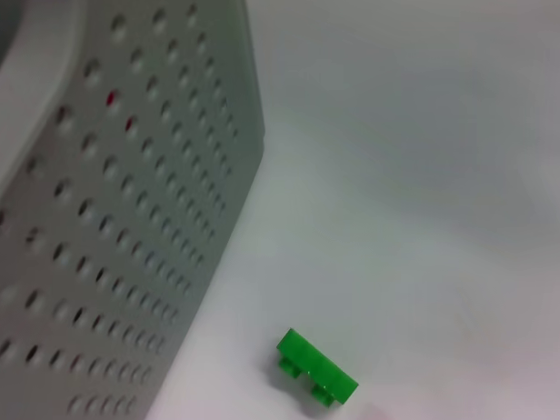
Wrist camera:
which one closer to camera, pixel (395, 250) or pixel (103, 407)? pixel (103, 407)
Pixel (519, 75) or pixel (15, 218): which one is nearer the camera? pixel (15, 218)
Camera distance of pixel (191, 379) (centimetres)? 21.9
